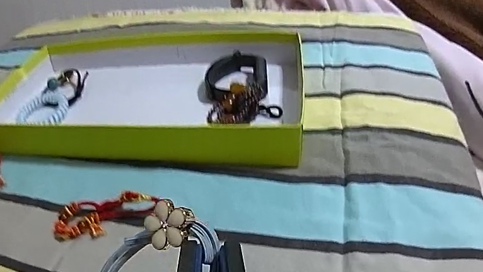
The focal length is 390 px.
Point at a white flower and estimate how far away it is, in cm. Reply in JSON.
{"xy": [168, 223], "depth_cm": 13.1}
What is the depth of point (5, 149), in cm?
29.9
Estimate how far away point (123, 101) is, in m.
0.341
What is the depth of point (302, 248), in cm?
20.4
